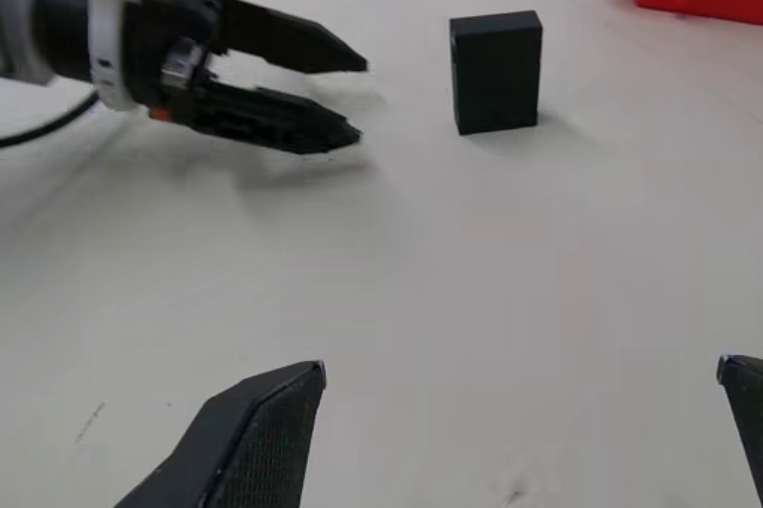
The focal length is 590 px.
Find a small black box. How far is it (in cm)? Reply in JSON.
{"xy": [496, 49], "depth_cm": 28.6}
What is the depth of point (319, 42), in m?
0.315
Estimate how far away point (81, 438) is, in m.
0.199
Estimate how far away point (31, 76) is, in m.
0.262
